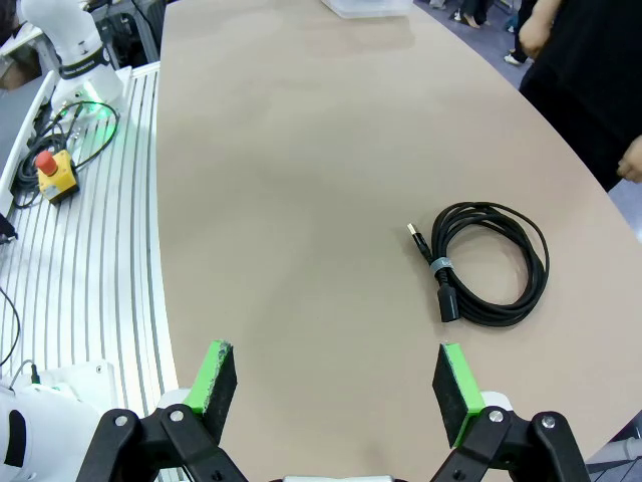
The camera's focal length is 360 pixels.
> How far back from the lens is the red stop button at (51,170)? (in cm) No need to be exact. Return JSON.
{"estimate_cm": 55}
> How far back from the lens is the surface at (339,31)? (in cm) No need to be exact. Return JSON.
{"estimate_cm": 62}
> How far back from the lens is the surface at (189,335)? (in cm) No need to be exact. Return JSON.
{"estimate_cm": 32}
